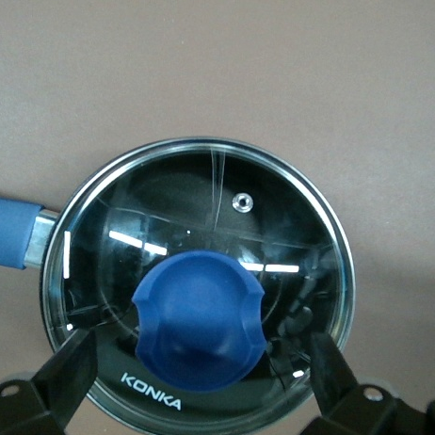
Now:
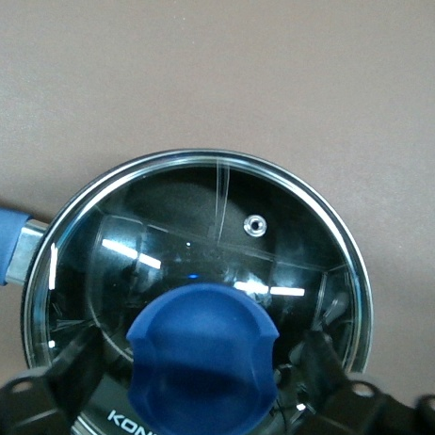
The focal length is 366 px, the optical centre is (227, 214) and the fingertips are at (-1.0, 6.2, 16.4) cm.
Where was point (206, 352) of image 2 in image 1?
[202, 312]
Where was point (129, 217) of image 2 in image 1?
[132, 208]
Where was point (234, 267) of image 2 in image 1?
[229, 247]
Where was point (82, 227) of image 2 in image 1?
[90, 213]
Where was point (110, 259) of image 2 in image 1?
[118, 248]
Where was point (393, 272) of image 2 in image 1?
[381, 247]
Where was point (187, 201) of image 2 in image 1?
[185, 189]
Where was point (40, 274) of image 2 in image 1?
[54, 257]
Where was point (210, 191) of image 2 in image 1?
[205, 179]
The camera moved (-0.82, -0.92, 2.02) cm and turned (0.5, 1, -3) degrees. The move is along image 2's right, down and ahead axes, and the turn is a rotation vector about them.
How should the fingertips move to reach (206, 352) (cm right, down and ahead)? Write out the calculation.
Same point in image 1: (202, 312)
Lens distortion: small
With the camera's turn undone = (202, 312) rotated by (-0.5, -1, 3) degrees = (190, 314)
Parallax in y = 314 - 352 = -38 px
Pixels from centre = 314 - 214 = 100 px
Depth = (focal length * move down - pixels from centre * move ahead) / parallax = (366 * (-0.92) - 100 * 2.02) / (-38) = (-336.72 - 202) / (-38) = -538.72 / (-38) = 14.2 cm
Right of the camera = (x - centre x) * depth / focal length = (206 - 227) * 14.2 / 366 = -0.8 cm
Down from the camera = (y - centre y) * depth / focal length = (352 - 214) * 14.2 / 366 = 5.4 cm
From the fingertips = (right, down, depth) - fingertips = (-0.8, 5.4, 14.2) - (-1.0, 6.2, 16.4) = (0.2, -0.8, -2.2) cm
Between the fingers? maybe
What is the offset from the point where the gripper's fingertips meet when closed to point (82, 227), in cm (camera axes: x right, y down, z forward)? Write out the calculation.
Same point in image 1: (90, 213)
Lens distortion: small
With the camera's turn undone = (90, 213) rotated by (-0.5, -1, 3) degrees = (83, 209)
Parallax in y = 209 - 227 = -18 px
Pixels from centre = 209 - 214 = -5 px
Depth = (focal length * move down - pixels from centre * move ahead) / parallax = (366 * (-0.92) - (-5) * 2.02) / (-18) = (-336.72 - (-10.1)) / (-18) = -326.62 / (-18) = 18.1 cm
Right of the camera = (x - centre x) * depth / focal length = (82 - 227) * 18.1 / 366 = -7.2 cm
Down from the camera = (y - centre y) * depth / focal length = (227 - 214) * 18.1 / 366 = 0.6 cm
From the fingertips = (right, down, depth) - fingertips = (-7.2, 0.6, 18.1) - (-1.0, 6.2, 16.4) = (-6.2, -5.6, 1.7) cm
Between the fingers? no
